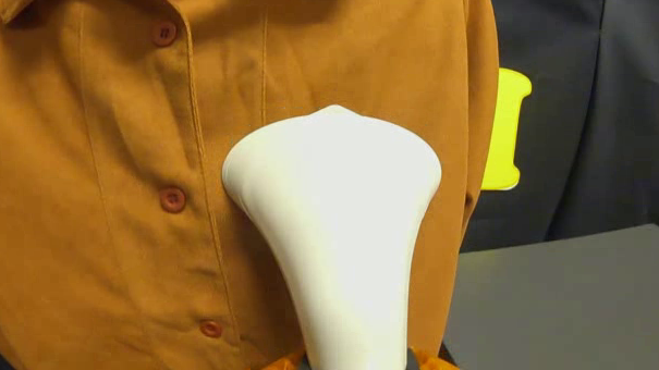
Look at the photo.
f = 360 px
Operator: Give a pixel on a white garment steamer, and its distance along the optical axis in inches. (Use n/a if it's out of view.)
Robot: (339, 231), 5 in
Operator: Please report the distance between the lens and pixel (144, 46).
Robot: Pixel (144, 46) sits about 6 in away.
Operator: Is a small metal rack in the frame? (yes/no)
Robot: No
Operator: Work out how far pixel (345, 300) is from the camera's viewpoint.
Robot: The camera is 5 in from pixel (345, 300).
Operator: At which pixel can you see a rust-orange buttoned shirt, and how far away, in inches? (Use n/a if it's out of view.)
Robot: (94, 155), 6 in
